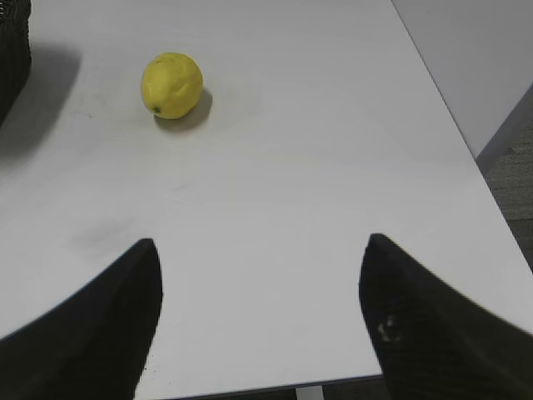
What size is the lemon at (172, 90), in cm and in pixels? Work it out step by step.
Actual size ≈ 6.6 cm
Opposite edges: (172, 52), (172, 119)
Apparent size = 119 - 52 = 67 px
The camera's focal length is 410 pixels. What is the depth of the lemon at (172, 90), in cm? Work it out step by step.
Depth = focal length × actual size / apparent size = 410 × 6.6 / 67 = 40.4 cm
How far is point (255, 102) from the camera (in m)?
0.446
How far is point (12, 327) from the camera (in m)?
0.306
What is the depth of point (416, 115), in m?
0.433
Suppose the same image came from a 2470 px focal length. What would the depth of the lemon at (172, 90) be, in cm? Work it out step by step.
Depth = focal length × actual size / apparent size = 2470 × 6.6 / 67 = 243.3 cm
